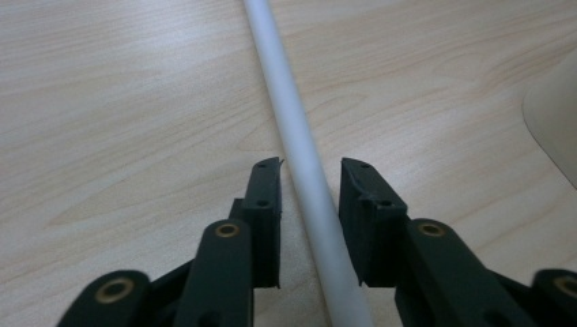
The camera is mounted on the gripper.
[INFO] distance from camera to point <436, 240> (cm): 6.4
[INFO] distance camera to the white rod near <300, 136> (cm): 11.9
[INFO] distance camera to point <78, 282> (cm): 9.9
[INFO] deeper of point <211, 59> and point <229, 161>: point <211, 59>
